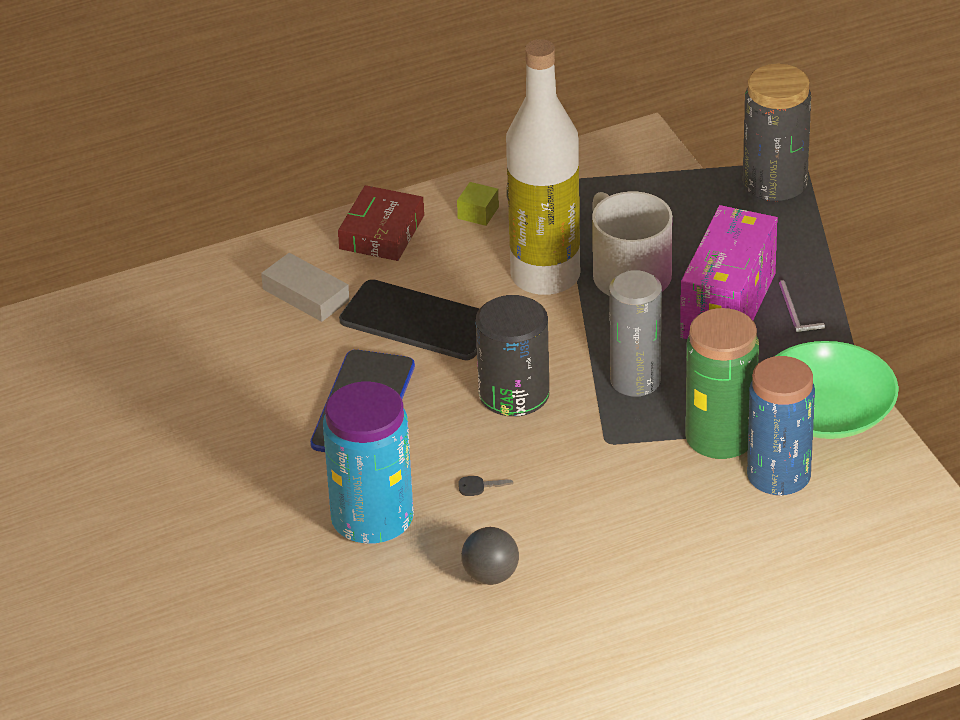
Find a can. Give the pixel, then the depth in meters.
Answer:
(513,355), 3.365 meters

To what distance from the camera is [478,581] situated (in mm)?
3226

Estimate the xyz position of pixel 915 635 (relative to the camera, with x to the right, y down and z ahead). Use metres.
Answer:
(0.419, 0.265, 3.175)

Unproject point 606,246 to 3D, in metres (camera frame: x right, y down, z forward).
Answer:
(0.135, -0.121, 3.522)

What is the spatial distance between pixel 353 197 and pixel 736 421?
67.22 inches

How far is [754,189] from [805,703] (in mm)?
757

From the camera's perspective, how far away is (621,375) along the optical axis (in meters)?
3.42

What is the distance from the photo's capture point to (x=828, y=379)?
11.297 feet

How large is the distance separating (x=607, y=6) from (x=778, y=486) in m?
2.10

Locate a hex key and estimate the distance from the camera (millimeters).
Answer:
(794, 313), 3524 millimeters

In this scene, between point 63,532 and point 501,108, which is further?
point 501,108

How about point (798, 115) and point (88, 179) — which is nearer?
point (798, 115)

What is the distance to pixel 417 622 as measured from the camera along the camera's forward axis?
321.0 centimetres

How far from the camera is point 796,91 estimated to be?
11.774 feet

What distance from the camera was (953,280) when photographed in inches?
187.40

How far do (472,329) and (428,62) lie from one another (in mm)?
1734

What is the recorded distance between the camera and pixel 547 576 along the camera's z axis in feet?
10.66

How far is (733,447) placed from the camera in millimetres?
3351

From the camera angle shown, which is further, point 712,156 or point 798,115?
point 712,156
